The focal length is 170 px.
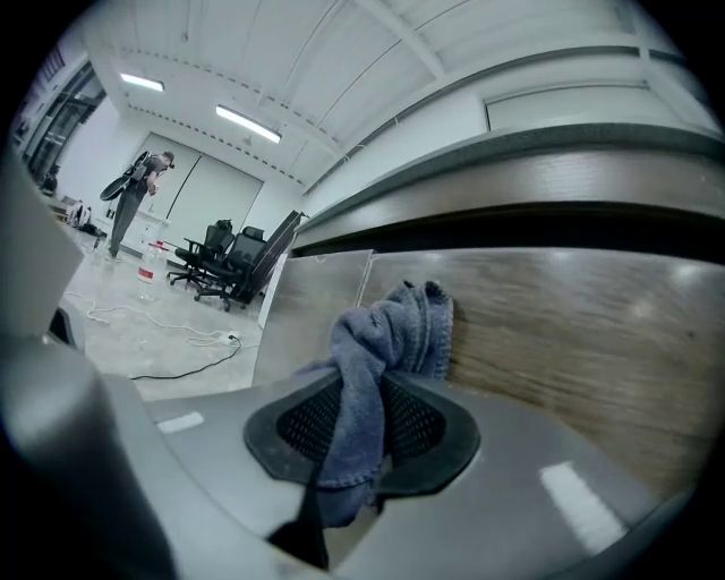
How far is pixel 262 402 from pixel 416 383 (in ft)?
0.228

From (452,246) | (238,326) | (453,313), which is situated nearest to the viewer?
(453,313)

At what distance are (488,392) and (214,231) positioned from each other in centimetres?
321.7

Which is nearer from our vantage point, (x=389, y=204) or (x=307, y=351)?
(x=389, y=204)

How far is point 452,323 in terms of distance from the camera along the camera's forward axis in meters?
0.094

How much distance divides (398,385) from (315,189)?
3.697m

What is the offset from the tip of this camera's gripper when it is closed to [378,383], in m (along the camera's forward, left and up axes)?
(-0.015, -0.013, -0.003)

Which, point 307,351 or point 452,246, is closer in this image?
point 452,246

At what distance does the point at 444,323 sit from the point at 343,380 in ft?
0.220

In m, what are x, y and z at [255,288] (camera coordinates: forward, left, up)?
(2.307, 1.718, -0.004)

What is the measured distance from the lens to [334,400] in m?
0.083

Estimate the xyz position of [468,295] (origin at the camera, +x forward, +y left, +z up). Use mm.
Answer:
(85, -54, -4)

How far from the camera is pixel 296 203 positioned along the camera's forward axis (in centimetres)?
344.7

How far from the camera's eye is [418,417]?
2.59 inches

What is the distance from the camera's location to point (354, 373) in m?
0.089

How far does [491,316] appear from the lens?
0.239ft

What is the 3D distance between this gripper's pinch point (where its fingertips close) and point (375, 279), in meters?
0.075

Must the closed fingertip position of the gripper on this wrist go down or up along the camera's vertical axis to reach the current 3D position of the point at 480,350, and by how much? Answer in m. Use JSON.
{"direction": "up", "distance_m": 0.022}

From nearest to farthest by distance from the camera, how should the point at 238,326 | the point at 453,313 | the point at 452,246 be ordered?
the point at 453,313 → the point at 452,246 → the point at 238,326

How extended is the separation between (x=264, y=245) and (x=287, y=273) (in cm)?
220.0

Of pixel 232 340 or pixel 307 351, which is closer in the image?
pixel 307 351

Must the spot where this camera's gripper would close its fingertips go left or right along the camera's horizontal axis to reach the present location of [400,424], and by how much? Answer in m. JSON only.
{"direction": "right", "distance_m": 0.024}

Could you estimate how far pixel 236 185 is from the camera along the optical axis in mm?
2686

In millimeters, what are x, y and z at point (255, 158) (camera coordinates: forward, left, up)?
(2713, 2421, 2786)

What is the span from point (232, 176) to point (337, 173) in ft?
7.940

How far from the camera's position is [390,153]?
1.348 metres

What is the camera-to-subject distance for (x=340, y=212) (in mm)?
264
